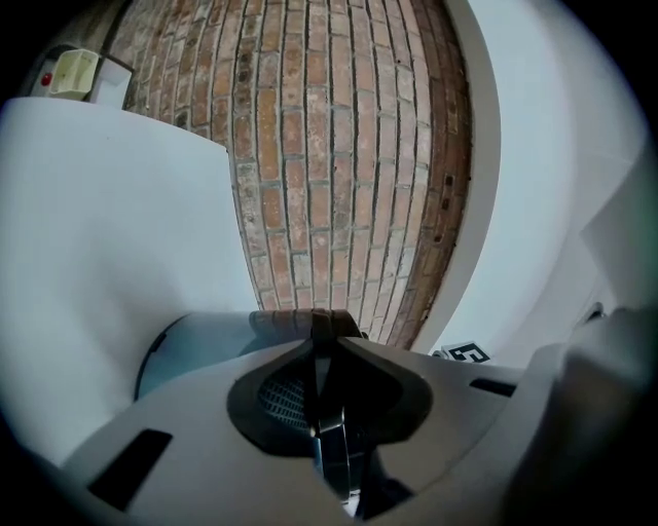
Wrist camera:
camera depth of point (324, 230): 15.7 in
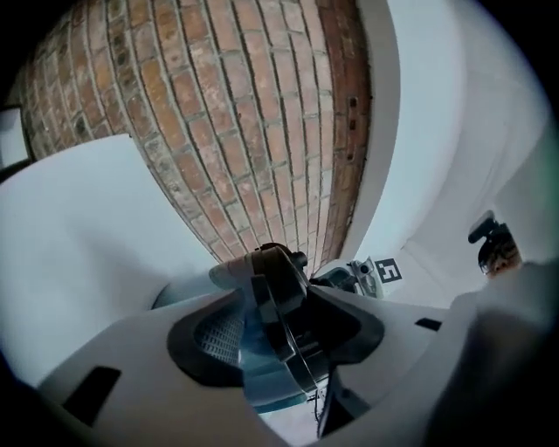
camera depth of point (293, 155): 14.0 in
